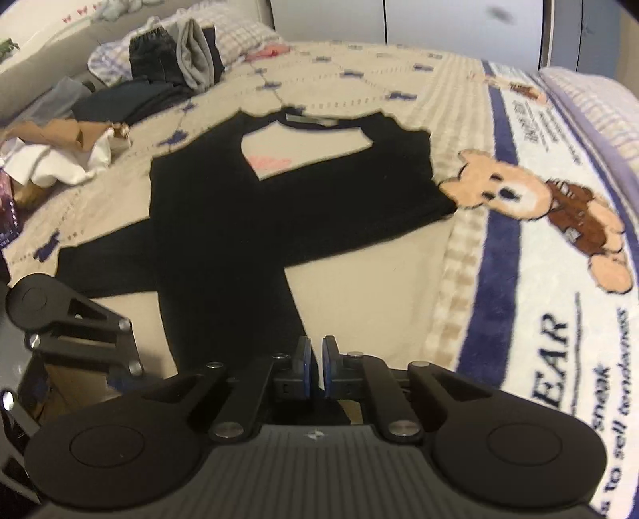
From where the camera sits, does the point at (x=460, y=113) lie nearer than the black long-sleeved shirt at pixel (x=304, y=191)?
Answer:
No.
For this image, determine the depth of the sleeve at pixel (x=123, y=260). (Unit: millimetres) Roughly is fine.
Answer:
243
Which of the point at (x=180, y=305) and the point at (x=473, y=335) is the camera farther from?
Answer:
point at (x=180, y=305)
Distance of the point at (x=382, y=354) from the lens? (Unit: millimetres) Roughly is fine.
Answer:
169
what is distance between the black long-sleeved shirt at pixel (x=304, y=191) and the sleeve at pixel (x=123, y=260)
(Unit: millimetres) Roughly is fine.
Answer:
187
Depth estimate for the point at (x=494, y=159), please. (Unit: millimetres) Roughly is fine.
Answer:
295
